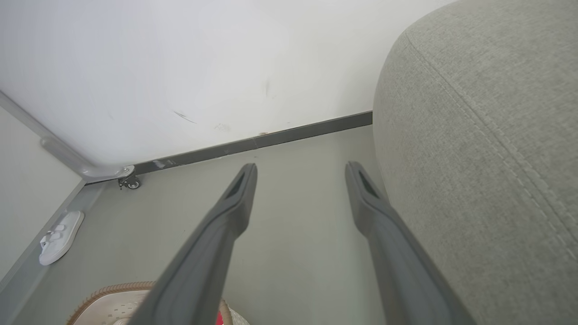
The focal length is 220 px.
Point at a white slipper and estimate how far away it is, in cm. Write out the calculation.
Position in the image: (58, 236)
Endpoints: (52, 229), (70, 246)
Size in pixels = √((70 − 52)² + (246 − 229)²) = 25 px
Actual size ≈ 7.4 cm
Depth = focal length × actual size ÷ size in pixels = 220 × 7.4 ÷ 25 = 65.1 cm
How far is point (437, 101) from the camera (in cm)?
18.0
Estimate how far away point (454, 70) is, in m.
0.17
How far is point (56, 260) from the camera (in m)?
0.63
